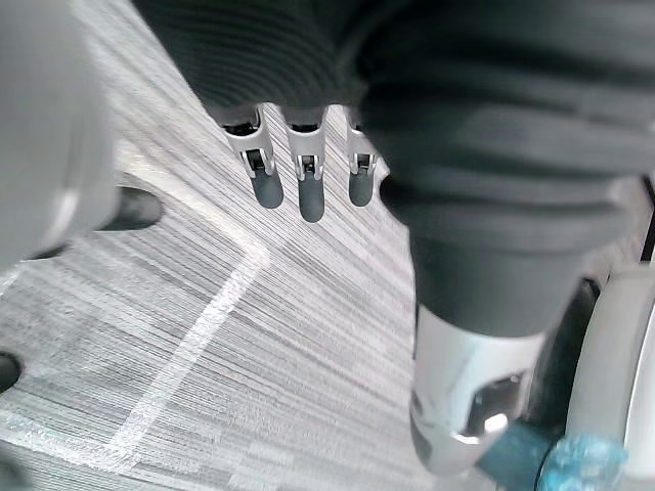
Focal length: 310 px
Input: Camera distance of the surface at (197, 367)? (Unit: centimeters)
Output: Roughly 58.7 cm.
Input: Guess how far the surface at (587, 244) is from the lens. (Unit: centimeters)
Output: 4.6 cm or so.
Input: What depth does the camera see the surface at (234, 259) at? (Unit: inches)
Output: About 24.4 in from the camera.
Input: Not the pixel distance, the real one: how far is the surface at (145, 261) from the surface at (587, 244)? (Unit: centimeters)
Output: ~61.8 cm
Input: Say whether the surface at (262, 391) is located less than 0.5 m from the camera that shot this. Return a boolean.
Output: false
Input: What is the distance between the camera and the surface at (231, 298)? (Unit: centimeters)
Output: About 62.0 cm.
